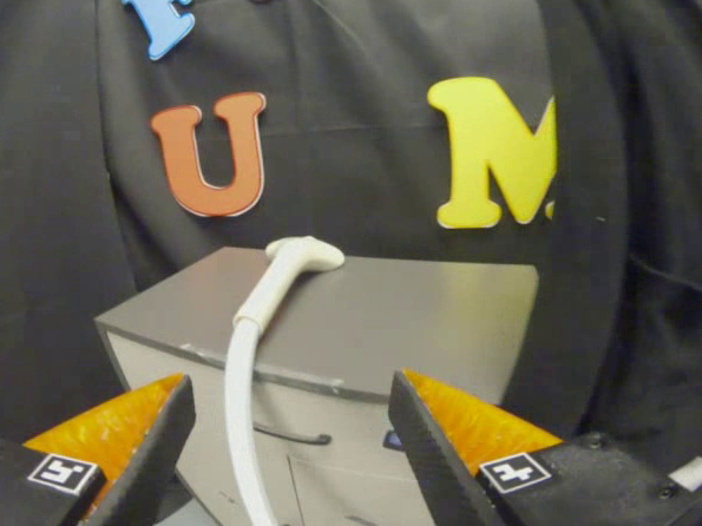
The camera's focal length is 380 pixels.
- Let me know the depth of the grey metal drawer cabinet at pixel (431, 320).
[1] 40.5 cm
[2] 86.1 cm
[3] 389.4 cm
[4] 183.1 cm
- 1
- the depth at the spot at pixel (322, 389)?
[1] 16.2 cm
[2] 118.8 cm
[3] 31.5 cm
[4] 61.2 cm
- 3
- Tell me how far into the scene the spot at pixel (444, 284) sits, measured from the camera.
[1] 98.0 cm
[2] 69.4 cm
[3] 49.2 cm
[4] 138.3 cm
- 3
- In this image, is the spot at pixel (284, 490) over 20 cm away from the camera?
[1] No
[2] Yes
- 2
